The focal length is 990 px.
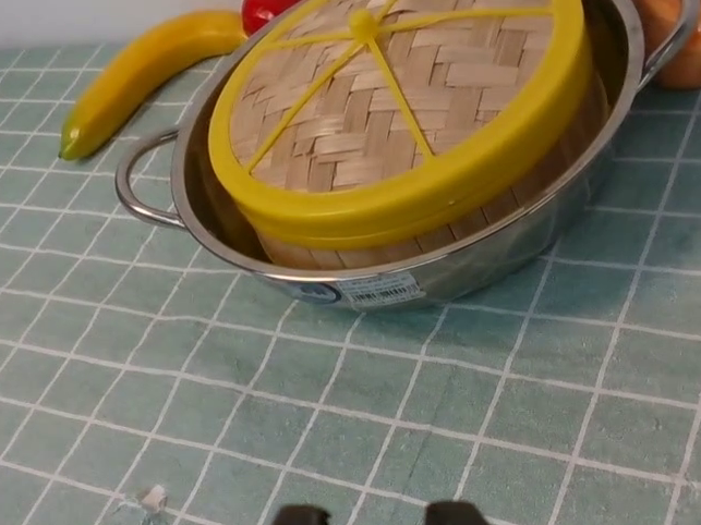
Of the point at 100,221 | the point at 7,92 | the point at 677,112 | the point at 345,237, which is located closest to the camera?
the point at 345,237

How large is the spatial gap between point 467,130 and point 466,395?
13.8 centimetres

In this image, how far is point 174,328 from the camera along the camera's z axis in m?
0.644

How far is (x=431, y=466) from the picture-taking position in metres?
0.497

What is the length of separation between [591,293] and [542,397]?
68 millimetres

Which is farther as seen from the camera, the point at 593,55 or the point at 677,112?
the point at 677,112

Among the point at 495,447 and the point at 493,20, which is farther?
the point at 493,20

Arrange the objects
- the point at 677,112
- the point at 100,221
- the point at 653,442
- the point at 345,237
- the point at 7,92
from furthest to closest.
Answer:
the point at 7,92 → the point at 100,221 → the point at 677,112 → the point at 345,237 → the point at 653,442

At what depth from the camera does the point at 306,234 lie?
52.6cm

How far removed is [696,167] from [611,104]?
0.065m

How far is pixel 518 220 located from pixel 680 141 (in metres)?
0.153

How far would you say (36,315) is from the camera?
2.328 ft

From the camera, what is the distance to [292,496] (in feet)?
1.700

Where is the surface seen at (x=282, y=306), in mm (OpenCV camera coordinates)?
(-42, 28, 617)

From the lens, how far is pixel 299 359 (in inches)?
22.88

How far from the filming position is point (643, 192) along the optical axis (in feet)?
1.859

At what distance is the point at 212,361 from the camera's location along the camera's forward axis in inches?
24.00

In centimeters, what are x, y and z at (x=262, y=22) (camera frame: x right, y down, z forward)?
(-6.4, -17.3, 72.5)

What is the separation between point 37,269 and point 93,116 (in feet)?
0.419

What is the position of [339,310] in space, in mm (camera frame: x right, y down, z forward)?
(-7, 29, 595)

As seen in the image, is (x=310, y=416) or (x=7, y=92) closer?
(x=310, y=416)

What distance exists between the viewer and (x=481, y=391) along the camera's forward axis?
1.694ft

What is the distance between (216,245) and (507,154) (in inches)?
6.78
